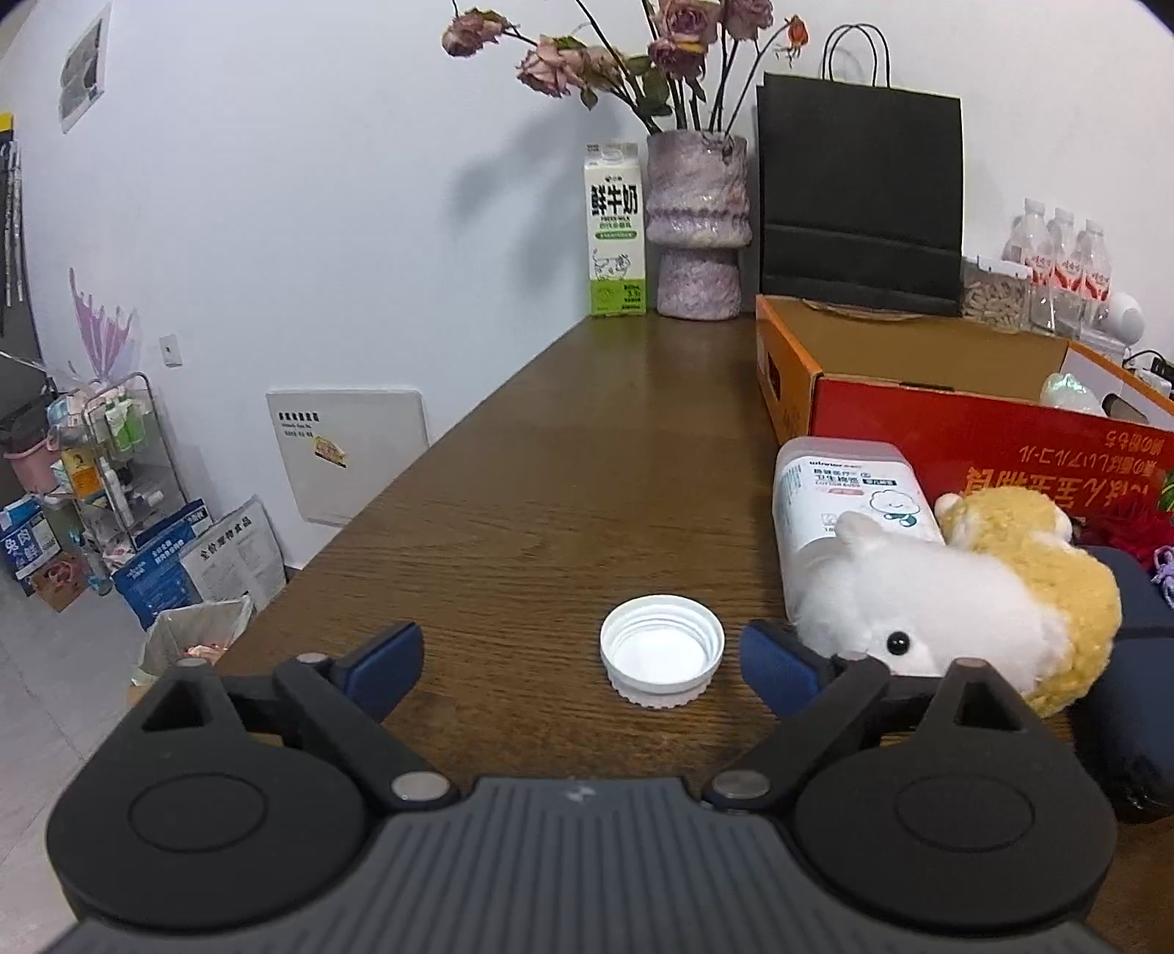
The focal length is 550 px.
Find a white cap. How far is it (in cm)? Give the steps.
Pixel: (662, 647)
Opposite edges: (601, 651), (723, 651)
Apparent size = 723 - 601 = 122 px
True size ≈ 4.1 cm
Depth = focal length · true size / apparent size = 550 · 4.1 / 122 = 18.5 cm
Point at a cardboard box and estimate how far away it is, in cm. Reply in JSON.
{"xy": [980, 402], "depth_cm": 21.1}
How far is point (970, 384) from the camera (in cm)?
41.5
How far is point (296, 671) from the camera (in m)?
0.087
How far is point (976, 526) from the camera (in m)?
0.169
